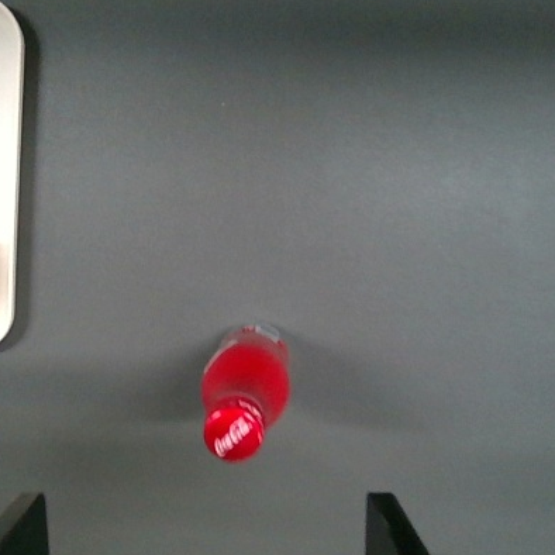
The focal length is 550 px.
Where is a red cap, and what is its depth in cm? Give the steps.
Position in the image: (233, 428)
Opposite edges: (204, 433), (264, 433)
Size in the image = 264 − 204 = 60 px
Physical size ≈ 2.7 cm
Depth = focal length × physical size / size in the image = 550 × 2.7 / 60 = 24.8 cm
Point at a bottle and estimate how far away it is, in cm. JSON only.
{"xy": [245, 389], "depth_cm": 27.2}
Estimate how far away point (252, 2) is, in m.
0.394
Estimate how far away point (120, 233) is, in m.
0.420
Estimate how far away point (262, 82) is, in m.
0.400
